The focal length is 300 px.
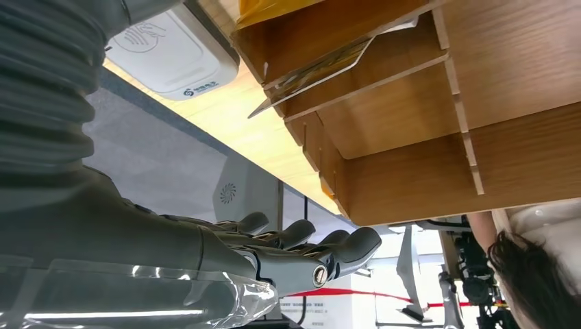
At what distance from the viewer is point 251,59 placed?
7.04 inches

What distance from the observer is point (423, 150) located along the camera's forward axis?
0.816ft

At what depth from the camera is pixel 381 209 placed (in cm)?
23.9

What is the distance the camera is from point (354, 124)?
24.8cm

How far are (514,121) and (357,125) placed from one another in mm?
118

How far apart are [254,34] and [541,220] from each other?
0.866 metres

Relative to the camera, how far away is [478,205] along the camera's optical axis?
20.4 centimetres

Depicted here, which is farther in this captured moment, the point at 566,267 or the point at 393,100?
the point at 566,267

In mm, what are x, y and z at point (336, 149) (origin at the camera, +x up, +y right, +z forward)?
(18, 43, 270)

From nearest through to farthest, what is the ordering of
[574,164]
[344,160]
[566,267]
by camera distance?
[574,164] → [344,160] → [566,267]

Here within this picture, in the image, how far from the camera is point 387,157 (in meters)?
0.262

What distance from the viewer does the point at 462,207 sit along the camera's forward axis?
0.683ft

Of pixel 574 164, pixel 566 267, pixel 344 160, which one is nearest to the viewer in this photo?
pixel 574 164

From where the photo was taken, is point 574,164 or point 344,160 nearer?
point 574,164

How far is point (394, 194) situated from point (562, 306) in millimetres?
735

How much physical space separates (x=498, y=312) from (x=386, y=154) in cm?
183.8

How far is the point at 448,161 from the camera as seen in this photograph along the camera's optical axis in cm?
23.2

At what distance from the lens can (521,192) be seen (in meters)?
0.195

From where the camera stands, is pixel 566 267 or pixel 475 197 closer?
pixel 475 197

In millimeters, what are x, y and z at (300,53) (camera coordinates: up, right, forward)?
(69, 6, 178)

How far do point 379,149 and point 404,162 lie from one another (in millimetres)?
26

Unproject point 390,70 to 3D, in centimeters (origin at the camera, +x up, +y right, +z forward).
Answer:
(5.5, 5.7, 16.7)

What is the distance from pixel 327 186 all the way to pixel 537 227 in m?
0.779
